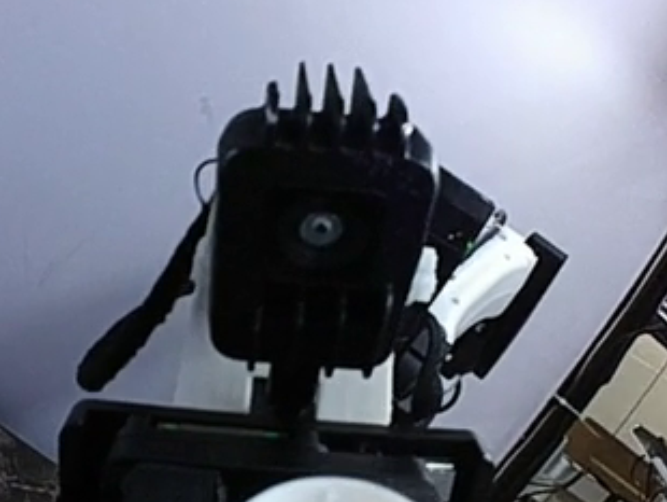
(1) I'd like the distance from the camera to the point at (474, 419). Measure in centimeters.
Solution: 80.8 cm, roughly.
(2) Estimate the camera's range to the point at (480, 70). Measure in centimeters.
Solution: Approximately 75.7 cm.
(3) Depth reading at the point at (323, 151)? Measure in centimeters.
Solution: Close to 12.2 cm.
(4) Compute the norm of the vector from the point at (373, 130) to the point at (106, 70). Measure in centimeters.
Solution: ~66.5 cm
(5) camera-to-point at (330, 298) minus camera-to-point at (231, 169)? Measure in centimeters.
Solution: About 2.1 cm further away.
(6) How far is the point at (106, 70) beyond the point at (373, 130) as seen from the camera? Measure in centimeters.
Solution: The point at (106, 70) sits 59.8 cm further back.
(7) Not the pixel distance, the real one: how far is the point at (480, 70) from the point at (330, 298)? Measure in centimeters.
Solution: It's about 66.4 cm.
